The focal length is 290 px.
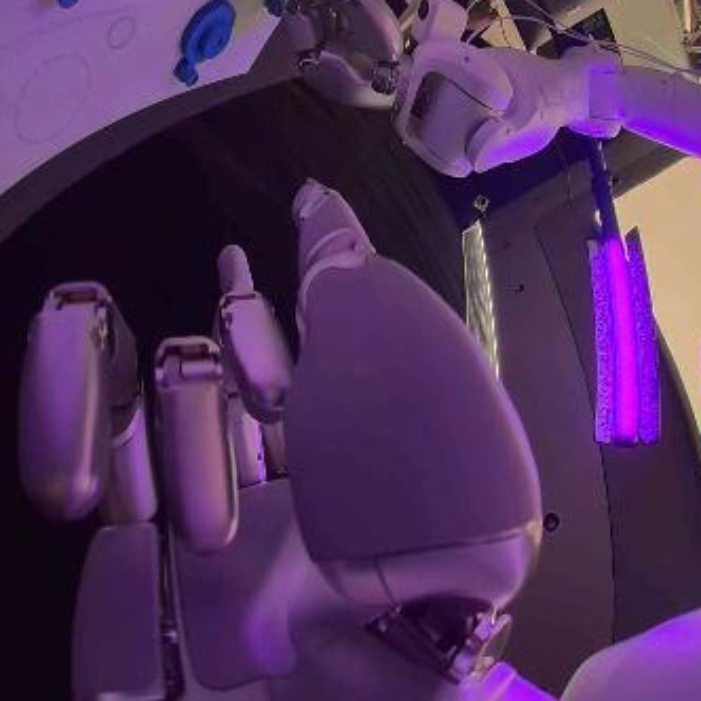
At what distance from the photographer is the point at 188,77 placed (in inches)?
7.88

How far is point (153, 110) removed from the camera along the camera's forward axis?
233 mm

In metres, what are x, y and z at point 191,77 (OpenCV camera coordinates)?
(-0.156, -0.220, 0.201)

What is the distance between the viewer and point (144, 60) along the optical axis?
14.6cm

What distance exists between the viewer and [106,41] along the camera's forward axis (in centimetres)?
9.8

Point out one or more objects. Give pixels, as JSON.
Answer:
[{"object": "black table", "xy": [237, 184]}]

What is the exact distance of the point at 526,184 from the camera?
2330mm

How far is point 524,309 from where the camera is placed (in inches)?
70.54

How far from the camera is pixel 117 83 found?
138mm

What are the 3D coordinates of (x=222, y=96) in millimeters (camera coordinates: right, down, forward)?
(-201, -330, 353)

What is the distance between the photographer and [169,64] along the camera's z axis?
0.179 metres
